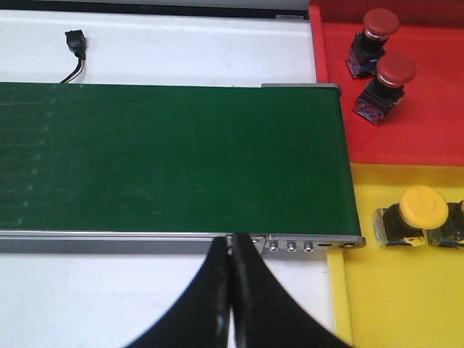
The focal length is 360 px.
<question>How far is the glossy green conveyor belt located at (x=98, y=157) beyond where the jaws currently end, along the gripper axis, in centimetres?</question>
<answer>around 19.8 centimetres</answer>
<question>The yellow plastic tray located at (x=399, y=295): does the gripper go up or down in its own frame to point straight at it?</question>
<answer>down</answer>
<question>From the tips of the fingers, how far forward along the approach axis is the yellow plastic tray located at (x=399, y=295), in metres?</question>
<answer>around 0.169 metres</answer>
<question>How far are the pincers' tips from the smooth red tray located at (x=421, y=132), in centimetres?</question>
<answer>around 36.8 centimetres</answer>
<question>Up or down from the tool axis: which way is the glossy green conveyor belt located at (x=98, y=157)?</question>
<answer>down</answer>
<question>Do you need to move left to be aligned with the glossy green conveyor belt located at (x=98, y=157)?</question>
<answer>yes</answer>
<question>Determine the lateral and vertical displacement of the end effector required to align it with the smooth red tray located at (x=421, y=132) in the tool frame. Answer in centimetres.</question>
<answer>right: 21.2 centimetres, down: 3.7 centimetres</answer>
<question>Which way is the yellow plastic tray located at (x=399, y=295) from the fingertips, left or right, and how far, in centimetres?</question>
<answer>right: 15.0 centimetres</answer>
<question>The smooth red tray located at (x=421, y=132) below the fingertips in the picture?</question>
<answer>no</answer>
